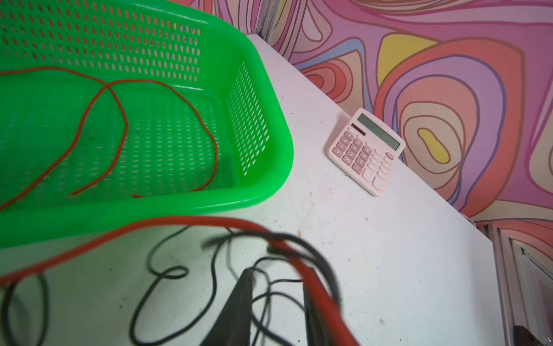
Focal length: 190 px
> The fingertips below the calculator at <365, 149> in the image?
Yes.
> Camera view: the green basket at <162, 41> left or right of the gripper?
Aligning the TCP with the green basket at <162, 41> requires a shift to the left.
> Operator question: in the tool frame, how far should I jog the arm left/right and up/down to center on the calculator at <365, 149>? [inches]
Aligning the claw with the calculator at <365, 149> in the tool frame takes 6.7 in right and 1.8 in down.
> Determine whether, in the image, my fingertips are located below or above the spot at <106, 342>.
In the image, the fingertips are above the spot at <106, 342>.
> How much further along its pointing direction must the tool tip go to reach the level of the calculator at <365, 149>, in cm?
For the fingertips to be even with the calculator at <365, 149>, the arm must advance 28.3 cm.
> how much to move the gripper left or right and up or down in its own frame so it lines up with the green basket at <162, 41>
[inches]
To center the green basket at <162, 41> on the tool axis, the gripper moves 5.9 in left and 4.6 in up.
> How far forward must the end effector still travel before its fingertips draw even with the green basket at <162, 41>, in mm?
Measured along the approach axis, the fingertips are short of the green basket at <162, 41> by 242 mm.
